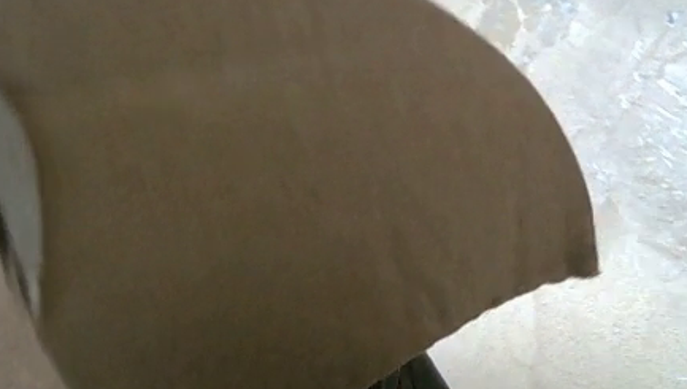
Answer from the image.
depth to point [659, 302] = 18.6 centimeters
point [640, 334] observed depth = 19.1 centimeters
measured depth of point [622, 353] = 19.7 centimeters
